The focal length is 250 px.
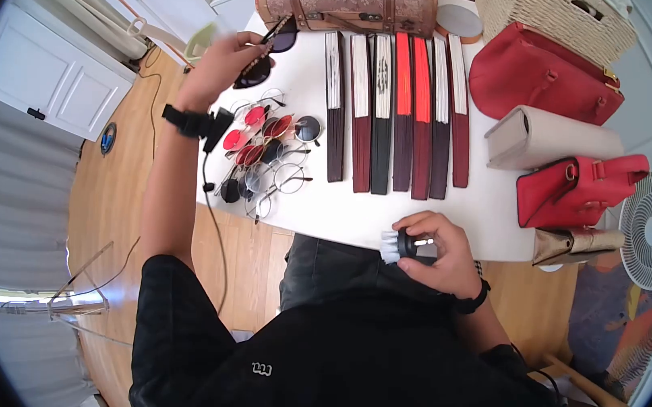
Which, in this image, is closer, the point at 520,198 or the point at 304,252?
the point at 520,198

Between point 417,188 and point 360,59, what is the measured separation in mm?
265

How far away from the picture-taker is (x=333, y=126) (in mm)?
417

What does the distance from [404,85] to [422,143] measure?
114 millimetres

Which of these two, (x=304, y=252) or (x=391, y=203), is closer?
(x=391, y=203)

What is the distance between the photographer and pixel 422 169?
0.374m

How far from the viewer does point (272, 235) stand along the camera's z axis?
47.64 inches

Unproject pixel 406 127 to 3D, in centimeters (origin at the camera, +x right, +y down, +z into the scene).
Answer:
(13.5, -12.8, 38.6)

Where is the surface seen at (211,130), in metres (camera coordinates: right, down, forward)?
(-0.172, -0.106, 0.329)

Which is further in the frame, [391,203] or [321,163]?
[321,163]

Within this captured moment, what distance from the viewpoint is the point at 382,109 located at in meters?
0.397

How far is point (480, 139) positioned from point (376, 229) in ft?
0.805

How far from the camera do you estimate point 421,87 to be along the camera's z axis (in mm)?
380

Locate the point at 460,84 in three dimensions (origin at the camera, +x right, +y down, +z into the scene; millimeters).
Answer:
(247, -216, 366)

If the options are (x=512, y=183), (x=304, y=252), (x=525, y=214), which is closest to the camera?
(x=525, y=214)

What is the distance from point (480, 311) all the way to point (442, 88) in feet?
1.283

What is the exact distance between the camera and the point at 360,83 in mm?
408

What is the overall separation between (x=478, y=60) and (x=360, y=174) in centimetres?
30.6

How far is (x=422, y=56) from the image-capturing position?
0.379 m

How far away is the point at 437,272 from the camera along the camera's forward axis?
11.59 inches

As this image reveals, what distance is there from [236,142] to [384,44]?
13.83 inches

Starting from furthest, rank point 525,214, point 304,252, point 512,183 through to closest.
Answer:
1. point 304,252
2. point 512,183
3. point 525,214

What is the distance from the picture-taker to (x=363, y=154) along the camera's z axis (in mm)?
401
